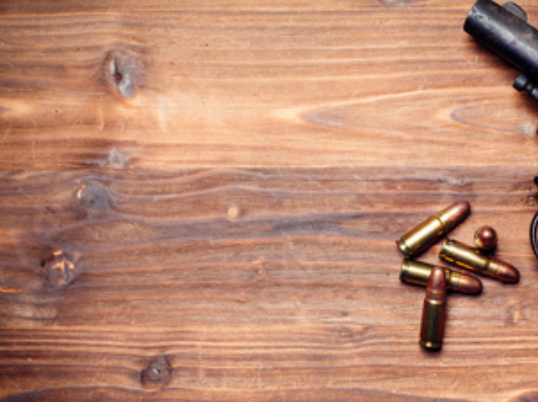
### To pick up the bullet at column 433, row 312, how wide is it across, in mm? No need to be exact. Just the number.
7

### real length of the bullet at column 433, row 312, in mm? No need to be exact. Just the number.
27

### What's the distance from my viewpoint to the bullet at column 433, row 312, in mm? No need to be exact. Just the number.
220

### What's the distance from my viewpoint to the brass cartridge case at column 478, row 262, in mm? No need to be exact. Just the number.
223

